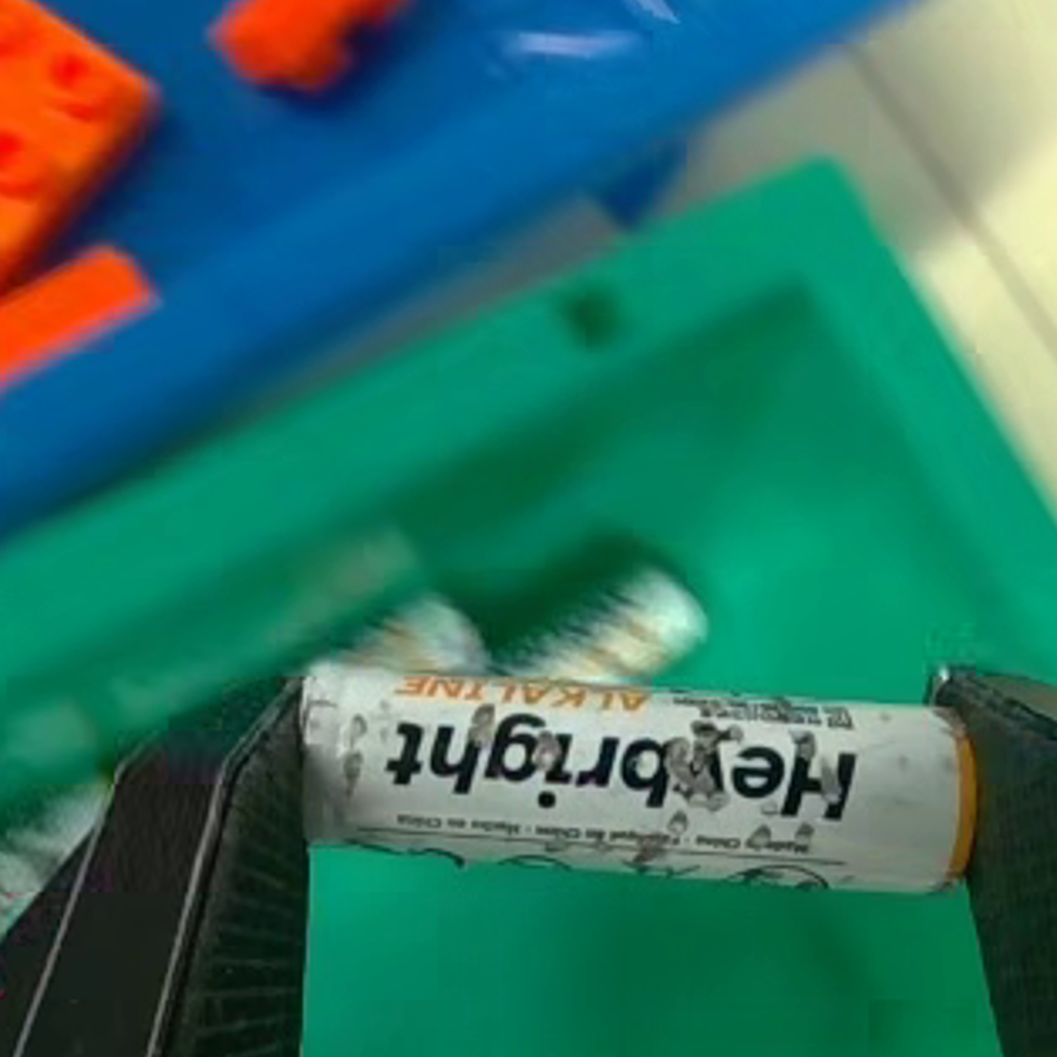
To sit at the horizontal centre of the frame, the adjacent orange toy brick at <284, 35> should move right.
In this picture, the adjacent orange toy brick at <284, 35> is positioned, with respect to the pale cylindrical battery, to the left.
toward the adjacent orange toy brick at <284, 35>, the camera-relative depth direction for the pale cylindrical battery: farther
The vertical direction in the picture that takes the pale cylindrical battery to the adjacent orange toy brick at <284, 35> is up.
